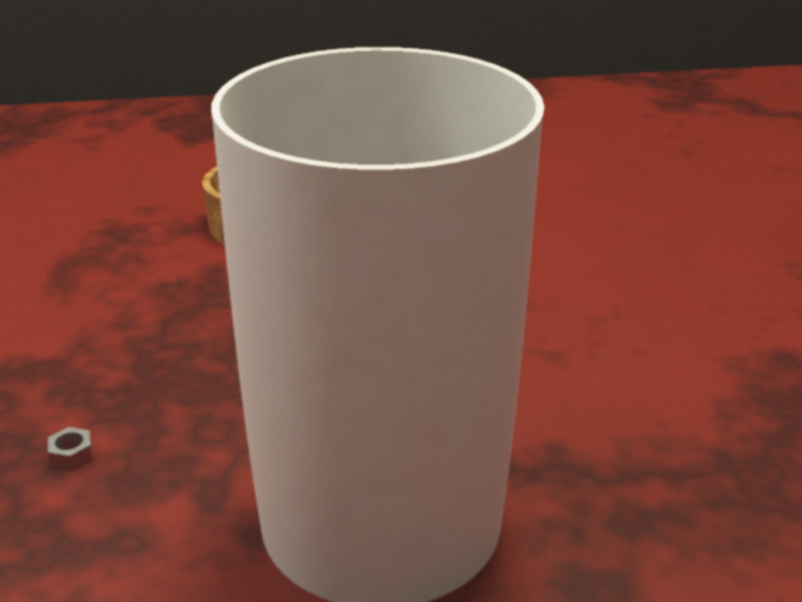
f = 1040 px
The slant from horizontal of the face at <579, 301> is 0 deg.
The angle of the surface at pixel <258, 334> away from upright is 1 deg.
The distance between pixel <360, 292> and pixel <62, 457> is 0.148 m.
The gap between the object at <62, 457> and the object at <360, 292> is 0.060 m.
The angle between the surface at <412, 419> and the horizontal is 89 deg.
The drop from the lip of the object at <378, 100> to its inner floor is 0.129 m.
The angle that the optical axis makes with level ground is 32 deg.
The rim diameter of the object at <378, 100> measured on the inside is 0.074 m.
